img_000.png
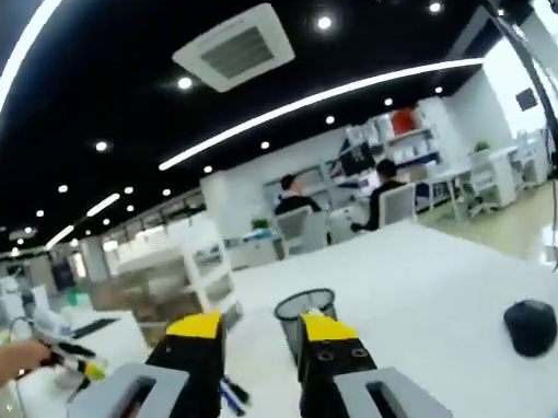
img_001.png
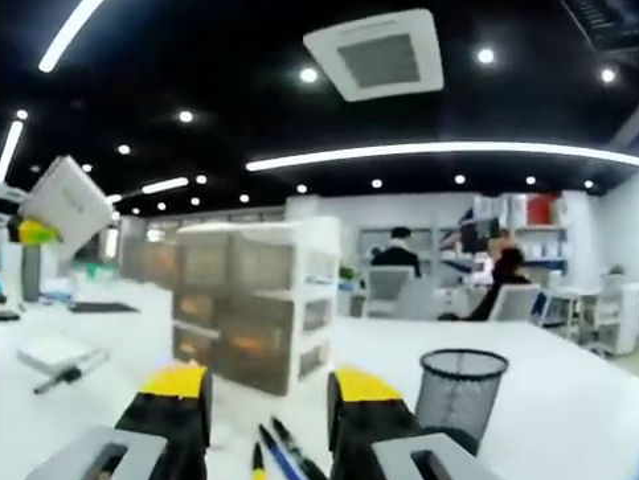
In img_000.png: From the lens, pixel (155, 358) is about 0.06 m away.
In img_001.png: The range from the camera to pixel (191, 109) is 2.82 m.
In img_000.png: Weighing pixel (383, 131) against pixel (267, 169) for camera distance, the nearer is pixel (383, 131).
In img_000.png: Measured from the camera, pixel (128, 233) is 5.58 m away.
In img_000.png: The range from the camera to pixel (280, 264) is 1.11 m.
